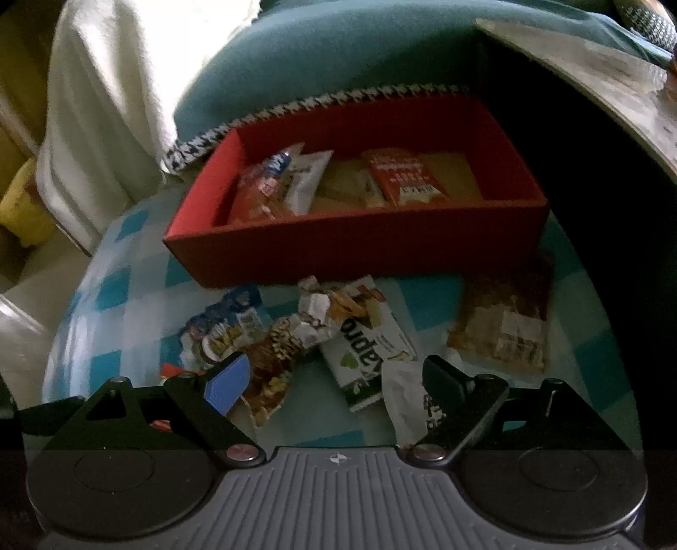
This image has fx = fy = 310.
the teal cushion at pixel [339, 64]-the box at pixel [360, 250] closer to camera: the box
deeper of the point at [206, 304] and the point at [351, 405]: the point at [206, 304]
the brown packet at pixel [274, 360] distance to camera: 196 millimetres
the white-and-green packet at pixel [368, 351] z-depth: 205 millimetres
